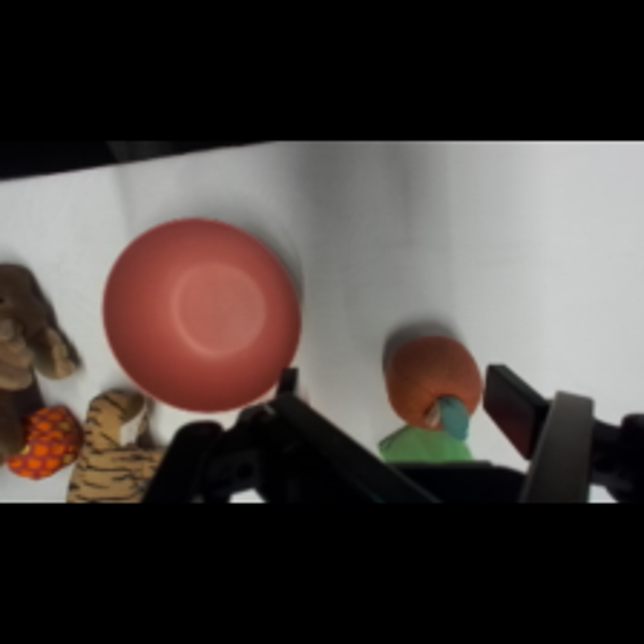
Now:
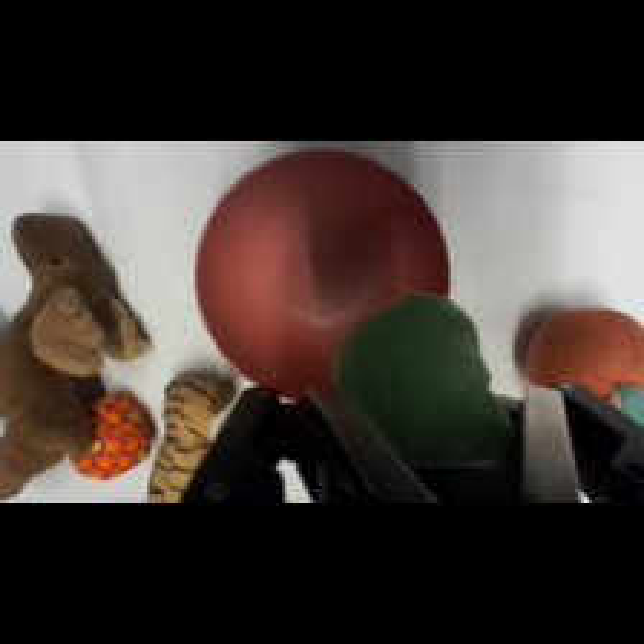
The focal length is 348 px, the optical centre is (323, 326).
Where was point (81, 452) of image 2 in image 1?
[13, 454]
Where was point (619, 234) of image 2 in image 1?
[458, 276]
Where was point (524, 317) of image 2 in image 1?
[390, 338]
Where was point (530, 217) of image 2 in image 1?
[385, 262]
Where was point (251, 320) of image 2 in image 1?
[159, 345]
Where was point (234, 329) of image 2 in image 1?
[140, 352]
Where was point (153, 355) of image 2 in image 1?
[84, 374]
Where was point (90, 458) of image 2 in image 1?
[21, 460]
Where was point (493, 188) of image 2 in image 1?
[353, 240]
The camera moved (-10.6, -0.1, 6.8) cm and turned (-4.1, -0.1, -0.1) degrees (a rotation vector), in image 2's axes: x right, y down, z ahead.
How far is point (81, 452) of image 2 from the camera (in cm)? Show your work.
Match in image 1: (13, 454)
Lens distortion: small
With the camera's turn undone = (13, 454) rotated by (4.1, 0.1, 0.1) degrees = (21, 426)
Shift in x = 21 - 81 = -60 px
Pixels from centre = 21 - 323 = -302 px
Depth = (focal length * move right - pixels from centre * move ahead) / shift = (348 * (-10.6) - (-302) * 6.8) / (-60) = (-3688.8 - (-2053.6)) / (-60) = -1635.2 / (-60) = 27.3 cm
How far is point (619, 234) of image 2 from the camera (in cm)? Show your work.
Match in image 1: (458, 276)
Lens distortion: small
With the camera's turn undone = (458, 276) rotated by (4.1, 0.1, 0.1) degrees = (461, 250)
Shift in x = 461 - 619 = -158 px
Pixels from centre = 461 - 323 = 138 px
Depth = (focal length * move right - pixels from centre * move ahead) / shift = (348 * (-10.6) - 138 * 6.8) / (-158) = (-3688.8 - 938.4) / (-158) = -4627.2 / (-158) = 29.3 cm
